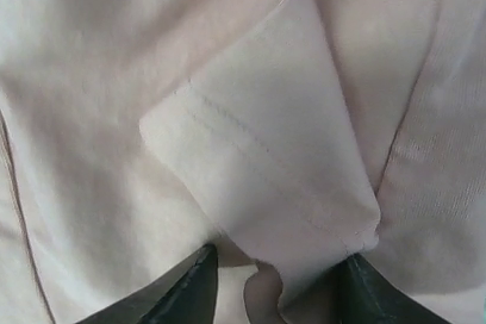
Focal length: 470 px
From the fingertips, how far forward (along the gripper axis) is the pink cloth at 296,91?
The fingertips would draw level with the pink cloth at 296,91 after a forward move of 2.6 centimeters.
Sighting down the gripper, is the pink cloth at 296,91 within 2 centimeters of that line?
No
